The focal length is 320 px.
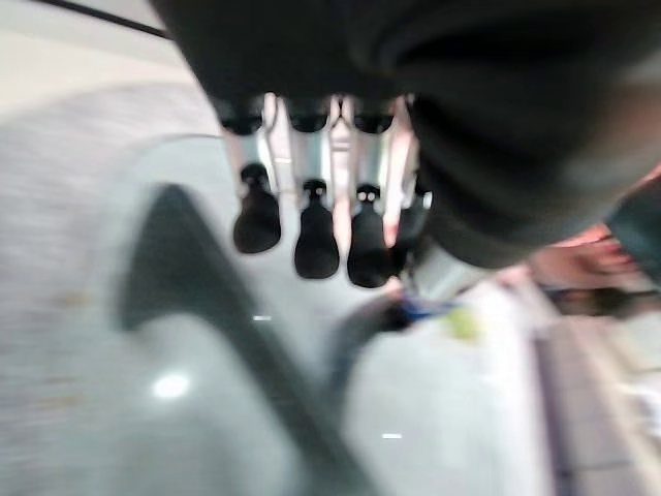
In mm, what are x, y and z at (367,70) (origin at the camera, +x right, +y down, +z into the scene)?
(6, -38, 63)

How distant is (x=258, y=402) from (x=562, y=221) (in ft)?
1.201

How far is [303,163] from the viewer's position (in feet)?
0.404

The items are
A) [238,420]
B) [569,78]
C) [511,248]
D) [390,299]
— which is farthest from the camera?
[390,299]

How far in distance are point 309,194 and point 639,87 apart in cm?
10.2

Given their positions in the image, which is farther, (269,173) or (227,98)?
(269,173)

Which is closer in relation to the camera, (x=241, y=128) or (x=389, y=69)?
(x=389, y=69)

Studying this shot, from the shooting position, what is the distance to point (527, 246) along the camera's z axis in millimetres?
61

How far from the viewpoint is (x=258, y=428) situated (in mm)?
346

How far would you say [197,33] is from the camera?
0.192ft

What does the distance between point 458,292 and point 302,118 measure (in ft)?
0.239

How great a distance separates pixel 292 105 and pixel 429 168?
56 mm

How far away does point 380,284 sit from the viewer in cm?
9.6

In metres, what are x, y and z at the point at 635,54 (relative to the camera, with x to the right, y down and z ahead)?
(0.033, -0.024, 0.035)

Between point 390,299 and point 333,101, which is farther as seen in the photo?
point 390,299

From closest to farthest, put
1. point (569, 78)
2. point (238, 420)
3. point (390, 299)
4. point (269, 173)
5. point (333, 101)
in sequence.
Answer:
point (569, 78), point (333, 101), point (269, 173), point (238, 420), point (390, 299)

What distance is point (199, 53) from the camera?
62mm

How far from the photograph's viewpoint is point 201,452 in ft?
0.975

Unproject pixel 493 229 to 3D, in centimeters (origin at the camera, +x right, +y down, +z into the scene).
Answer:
(2.8, -0.7, 5.9)

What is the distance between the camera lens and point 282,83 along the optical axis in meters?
0.071

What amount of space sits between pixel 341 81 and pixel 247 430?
0.352 metres

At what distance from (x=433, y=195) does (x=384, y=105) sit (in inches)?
1.65

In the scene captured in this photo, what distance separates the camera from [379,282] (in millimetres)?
96
